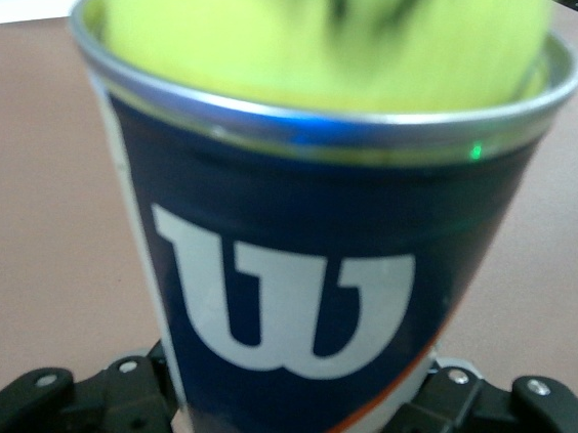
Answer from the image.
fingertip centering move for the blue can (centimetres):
0.9 right, then 6.0 up
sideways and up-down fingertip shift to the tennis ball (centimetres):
1.2 right, then 10.7 up
